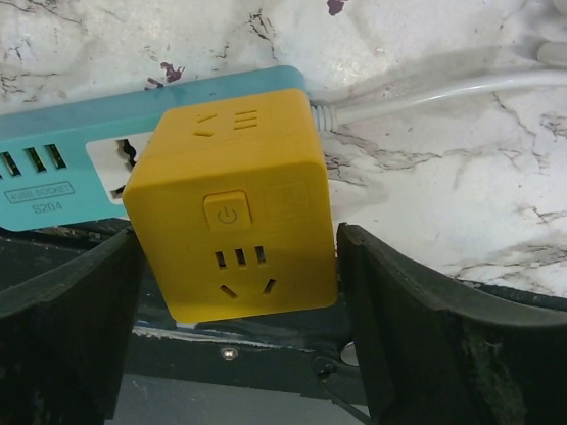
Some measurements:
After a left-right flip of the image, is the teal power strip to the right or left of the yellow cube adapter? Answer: right
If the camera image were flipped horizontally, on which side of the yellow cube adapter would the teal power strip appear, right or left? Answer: right
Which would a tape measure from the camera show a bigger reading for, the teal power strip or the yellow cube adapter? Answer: the teal power strip
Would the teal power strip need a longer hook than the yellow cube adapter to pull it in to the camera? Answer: yes
